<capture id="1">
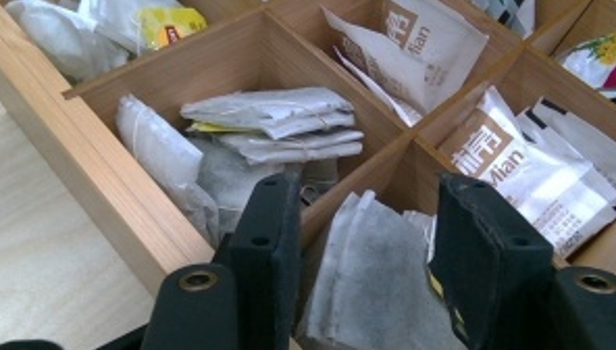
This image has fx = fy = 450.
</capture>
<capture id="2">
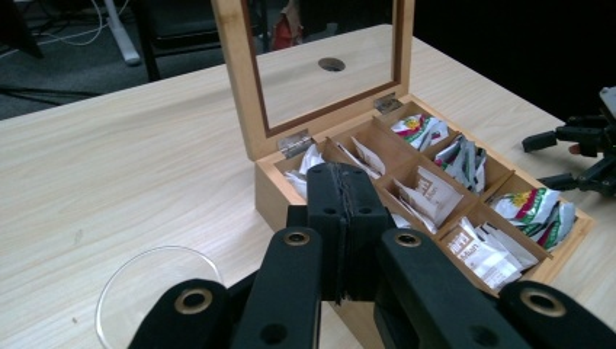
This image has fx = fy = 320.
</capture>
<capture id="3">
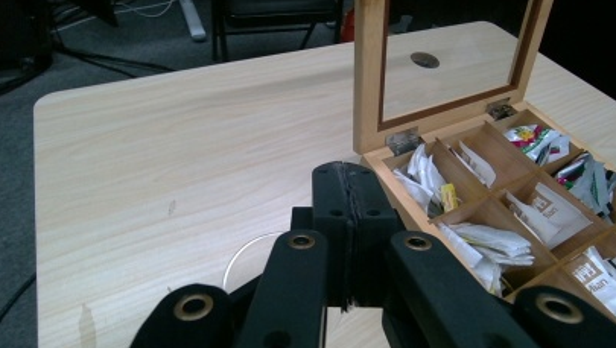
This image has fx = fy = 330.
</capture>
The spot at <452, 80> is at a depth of 32.0 cm.
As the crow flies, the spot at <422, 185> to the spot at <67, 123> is 39.1 cm.
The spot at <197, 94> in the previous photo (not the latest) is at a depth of 47.3 cm.
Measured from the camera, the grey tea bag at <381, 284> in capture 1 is 10.7 cm away.
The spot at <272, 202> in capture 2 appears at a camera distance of 30.3 cm.
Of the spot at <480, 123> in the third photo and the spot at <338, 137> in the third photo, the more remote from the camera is the spot at <338, 137> in the third photo.
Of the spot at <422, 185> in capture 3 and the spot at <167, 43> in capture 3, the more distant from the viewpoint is the spot at <167, 43> in capture 3.
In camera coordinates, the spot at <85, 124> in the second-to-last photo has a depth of 40.6 cm.
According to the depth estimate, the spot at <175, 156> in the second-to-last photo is 38.7 cm from the camera.
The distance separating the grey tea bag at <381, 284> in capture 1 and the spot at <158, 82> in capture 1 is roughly 9.5 cm.
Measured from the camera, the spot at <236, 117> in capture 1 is 13.3 cm away.
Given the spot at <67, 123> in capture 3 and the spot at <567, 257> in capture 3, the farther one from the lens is the spot at <67, 123> in capture 3.
